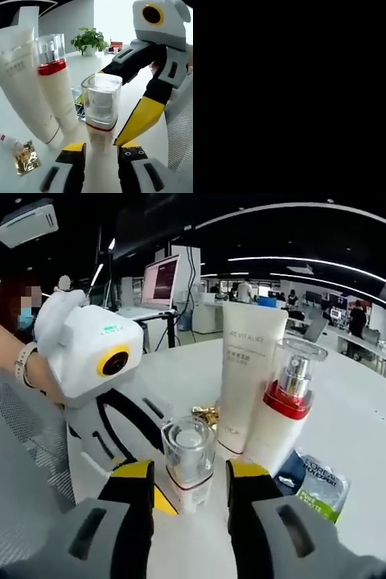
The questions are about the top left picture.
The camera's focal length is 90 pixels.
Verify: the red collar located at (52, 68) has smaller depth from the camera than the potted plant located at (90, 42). yes
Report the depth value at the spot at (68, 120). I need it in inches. 6in
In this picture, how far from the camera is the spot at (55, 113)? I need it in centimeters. 12cm
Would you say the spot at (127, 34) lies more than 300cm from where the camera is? no
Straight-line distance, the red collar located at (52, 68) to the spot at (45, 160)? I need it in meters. 0.15m
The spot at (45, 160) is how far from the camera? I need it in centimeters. 11cm
